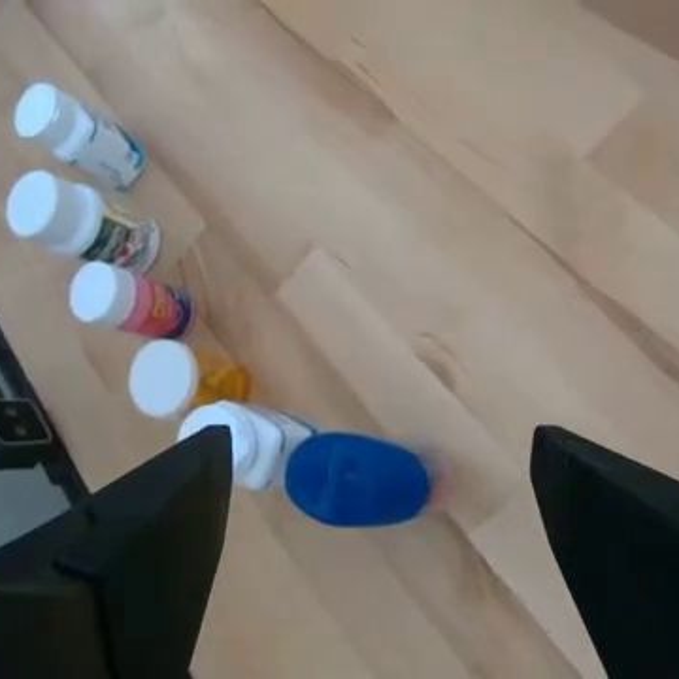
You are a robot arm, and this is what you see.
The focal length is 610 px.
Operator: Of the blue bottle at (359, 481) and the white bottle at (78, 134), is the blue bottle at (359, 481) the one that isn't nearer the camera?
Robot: No.
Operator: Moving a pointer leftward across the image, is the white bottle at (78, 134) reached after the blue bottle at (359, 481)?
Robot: Yes.
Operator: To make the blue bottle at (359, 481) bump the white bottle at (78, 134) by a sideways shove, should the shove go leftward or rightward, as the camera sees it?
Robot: Leftward.
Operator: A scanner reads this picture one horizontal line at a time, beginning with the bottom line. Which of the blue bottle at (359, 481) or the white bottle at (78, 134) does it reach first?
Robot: The blue bottle.
